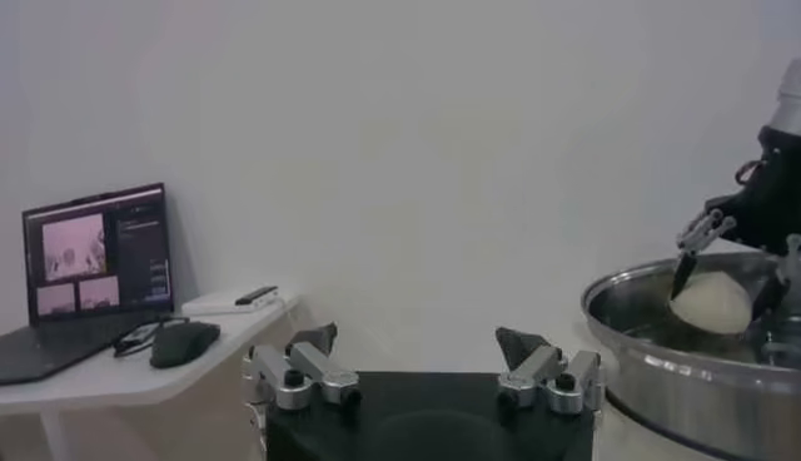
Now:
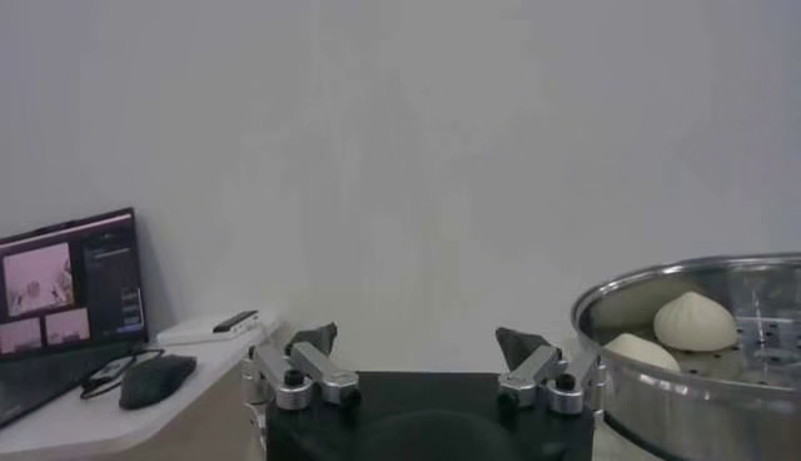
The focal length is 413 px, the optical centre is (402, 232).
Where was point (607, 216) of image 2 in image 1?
[625, 210]
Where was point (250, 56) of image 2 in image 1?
[281, 40]
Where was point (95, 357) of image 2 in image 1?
[124, 322]
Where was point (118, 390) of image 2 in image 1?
[149, 350]
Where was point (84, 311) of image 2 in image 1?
[115, 279]
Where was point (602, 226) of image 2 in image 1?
[619, 219]
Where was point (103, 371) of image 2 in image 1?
[133, 334]
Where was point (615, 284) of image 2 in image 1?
[627, 275]
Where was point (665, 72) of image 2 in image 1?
[692, 67]
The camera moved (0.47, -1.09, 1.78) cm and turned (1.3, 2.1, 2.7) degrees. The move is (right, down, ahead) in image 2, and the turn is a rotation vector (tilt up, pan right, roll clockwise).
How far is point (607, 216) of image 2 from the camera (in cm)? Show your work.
Same point in image 1: (625, 210)
Lens distortion: small
With the camera's turn undone = (625, 210) rotated by (-1.3, -2.1, -2.7) degrees = (605, 210)
Disparity in y = 210 - 216 = -6 px, too small to triangulate
Depth by eye: about 63.1 cm
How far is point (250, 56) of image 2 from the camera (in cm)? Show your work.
Same point in image 1: (281, 40)
Lens distortion: small
With the camera's turn undone = (281, 40) rotated by (-1.3, -2.1, -2.7) degrees = (257, 55)
Disparity in x = 257 - 250 = 7 px, too small to triangulate
Depth by eye: about 71.4 cm
